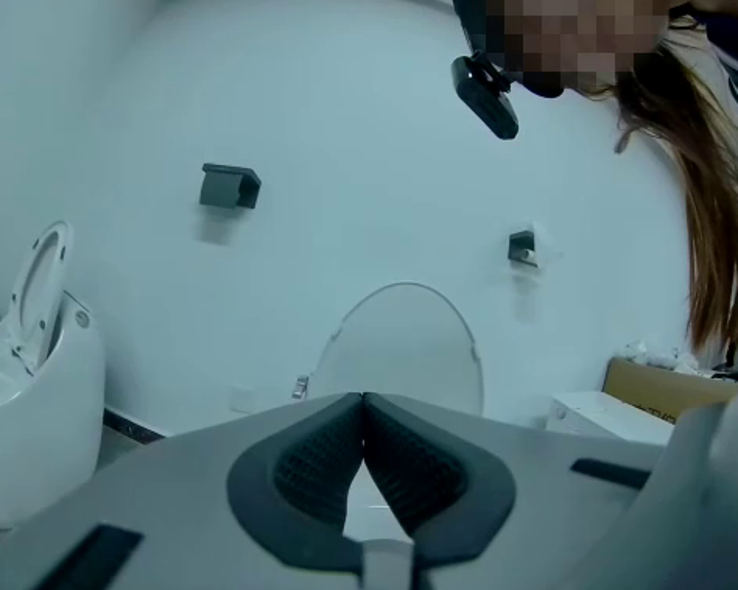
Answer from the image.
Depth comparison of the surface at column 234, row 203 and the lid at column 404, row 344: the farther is the surface at column 234, row 203.
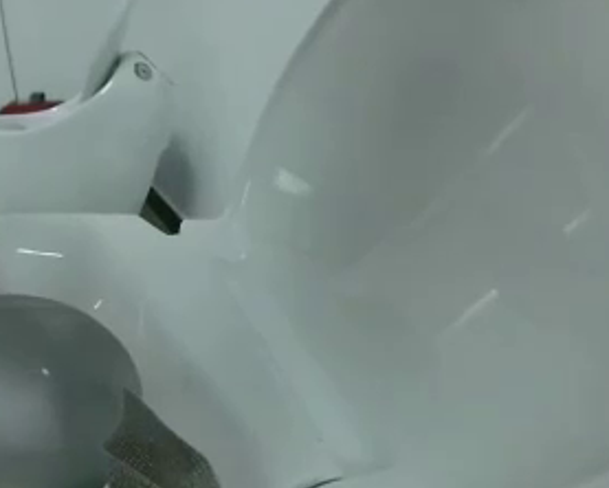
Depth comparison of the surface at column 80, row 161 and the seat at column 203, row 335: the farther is the surface at column 80, row 161.
